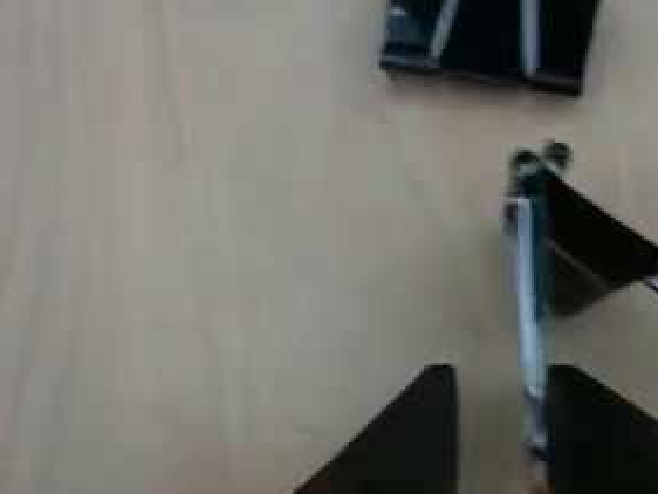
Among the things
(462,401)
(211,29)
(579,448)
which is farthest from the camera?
(211,29)

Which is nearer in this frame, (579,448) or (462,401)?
(579,448)

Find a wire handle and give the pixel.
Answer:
(530, 371)

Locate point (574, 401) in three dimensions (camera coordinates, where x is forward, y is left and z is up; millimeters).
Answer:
(86, -29, -18)

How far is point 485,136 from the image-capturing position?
4.72 inches

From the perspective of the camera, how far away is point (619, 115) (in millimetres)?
117

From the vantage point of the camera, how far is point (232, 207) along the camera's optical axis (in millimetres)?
125

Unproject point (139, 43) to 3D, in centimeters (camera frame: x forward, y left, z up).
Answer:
(13.4, 3.2, 3.4)

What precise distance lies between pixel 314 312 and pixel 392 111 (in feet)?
0.114

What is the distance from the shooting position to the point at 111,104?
132mm

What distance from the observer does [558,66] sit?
0.375 feet

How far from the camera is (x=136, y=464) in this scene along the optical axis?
118 mm

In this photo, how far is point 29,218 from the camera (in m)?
0.130

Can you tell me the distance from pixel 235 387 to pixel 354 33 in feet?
0.199

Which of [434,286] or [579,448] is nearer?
[579,448]

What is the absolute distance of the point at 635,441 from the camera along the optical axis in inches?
2.95

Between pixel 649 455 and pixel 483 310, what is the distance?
4.5 centimetres

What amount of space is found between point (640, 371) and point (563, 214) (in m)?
0.035
